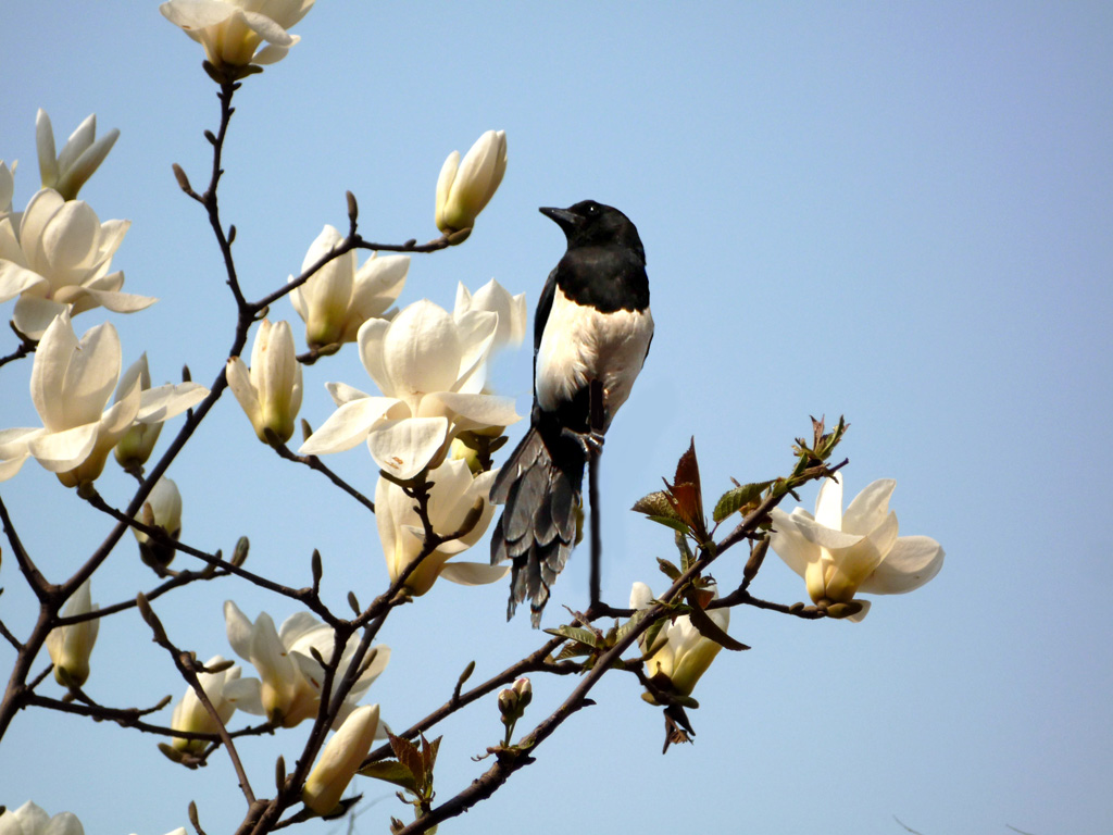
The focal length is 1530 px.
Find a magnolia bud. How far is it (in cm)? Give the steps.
Pixel: (340, 759)
Edges: (312, 808), (373, 705)
Size in pixels = √((373 - 312)² + (808 - 705)²) = 120 px
Physical size ≈ 8.8 cm
Depth = focal length · physical size / size in pixels = 1530 · 8.8 / 120 = 112.2 cm
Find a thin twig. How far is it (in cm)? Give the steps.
Pixel: (199, 692)
Edges: (144, 600), (252, 802)
Size in pixels = √((252 - 144)² + (802 - 600)²) = 229 px
Physical size ≈ 18.4 cm
Depth = focal length · physical size / size in pixels = 1530 · 18.4 / 229 = 122.9 cm
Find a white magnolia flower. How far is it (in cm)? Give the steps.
Pixel: (416, 388)
Edges: (300, 453), (497, 320)
Size in pixels = √((497 - 300)² + (453 - 320)²) = 238 px
Physical size ≈ 18.1 cm
Depth = focal length · physical size / size in pixels = 1530 · 18.1 / 238 = 116.4 cm
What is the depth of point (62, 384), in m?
1.148
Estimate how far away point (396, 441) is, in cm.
115.0
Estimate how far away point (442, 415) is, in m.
1.180
